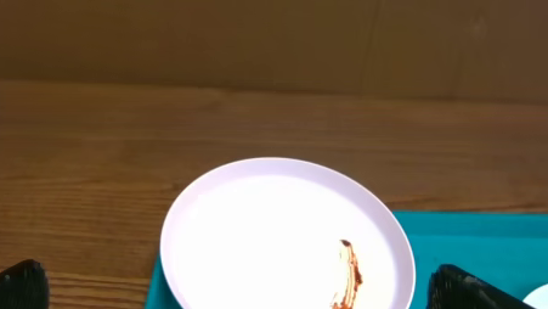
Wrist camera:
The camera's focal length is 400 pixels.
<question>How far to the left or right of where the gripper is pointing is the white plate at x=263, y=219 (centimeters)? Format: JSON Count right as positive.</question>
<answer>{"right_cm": 2.0}</answer>
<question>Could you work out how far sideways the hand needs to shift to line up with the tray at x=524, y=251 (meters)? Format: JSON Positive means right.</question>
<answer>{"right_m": 0.245}</answer>
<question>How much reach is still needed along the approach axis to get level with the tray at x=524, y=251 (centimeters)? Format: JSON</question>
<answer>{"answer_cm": 19.0}</answer>
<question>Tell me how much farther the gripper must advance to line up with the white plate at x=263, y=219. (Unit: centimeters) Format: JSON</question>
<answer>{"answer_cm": 20.4}</answer>
